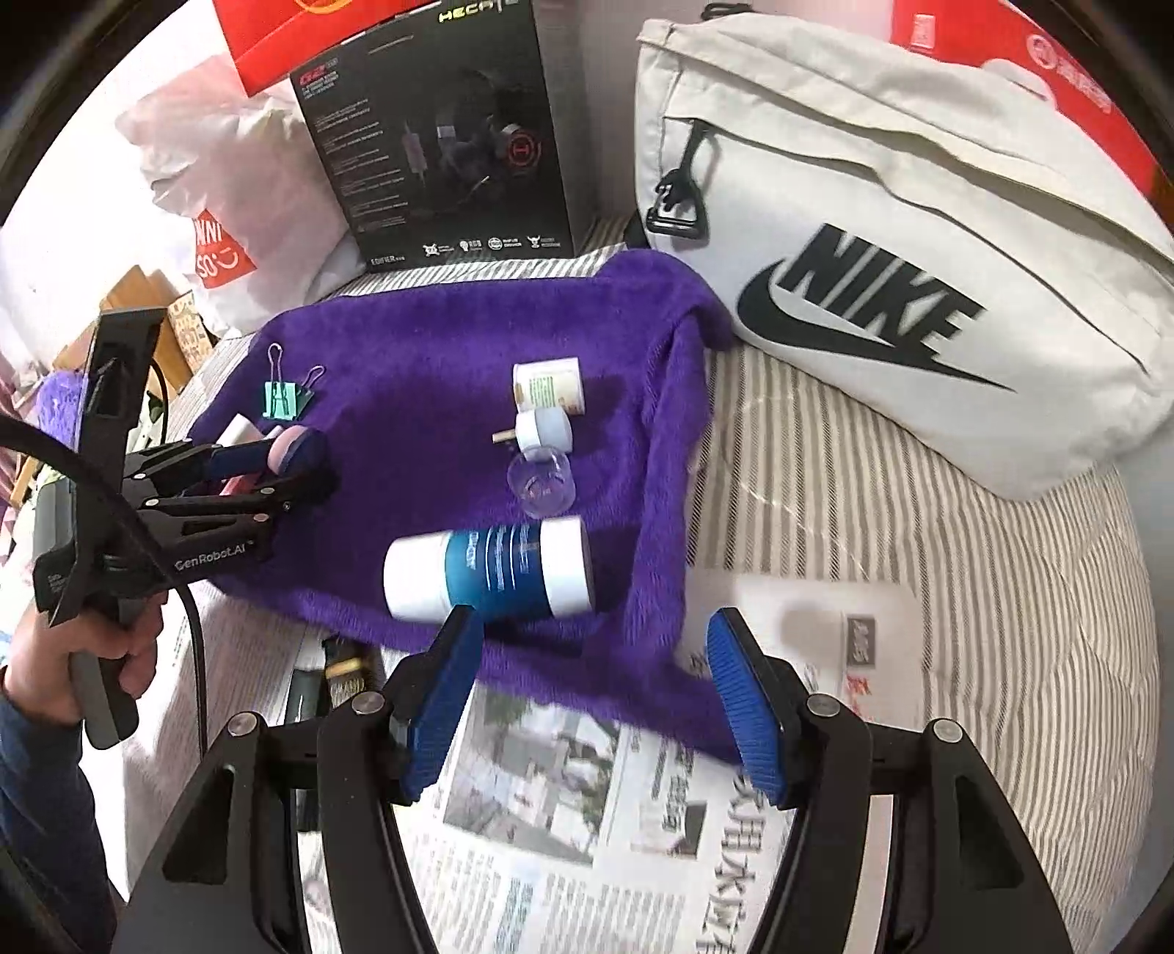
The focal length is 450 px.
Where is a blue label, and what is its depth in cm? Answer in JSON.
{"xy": [491, 568], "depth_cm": 14.9}
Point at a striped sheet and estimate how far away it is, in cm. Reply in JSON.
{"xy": [800, 452], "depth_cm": 20.6}
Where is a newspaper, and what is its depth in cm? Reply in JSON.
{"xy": [564, 833], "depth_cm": 13.2}
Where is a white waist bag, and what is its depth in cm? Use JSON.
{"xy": [919, 236], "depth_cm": 13.0}
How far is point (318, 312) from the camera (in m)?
0.278
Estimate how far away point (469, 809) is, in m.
0.139
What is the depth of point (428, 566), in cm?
15.1
